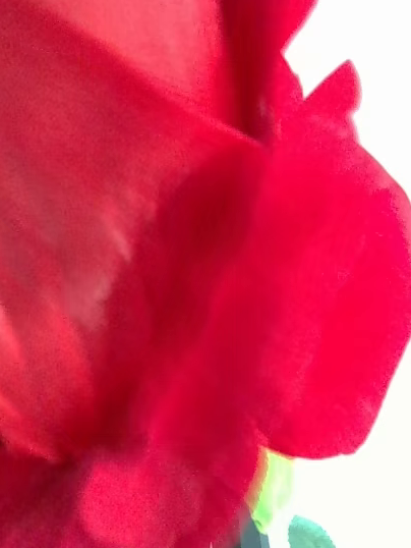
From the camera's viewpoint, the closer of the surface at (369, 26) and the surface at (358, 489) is the surface at (369, 26).
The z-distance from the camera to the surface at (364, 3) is 4.8 inches.
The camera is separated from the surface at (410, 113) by 5.3 inches.
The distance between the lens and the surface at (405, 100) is 5.2 inches.
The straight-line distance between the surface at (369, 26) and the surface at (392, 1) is 0.3 inches.
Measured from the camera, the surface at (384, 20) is 4.8 inches away.
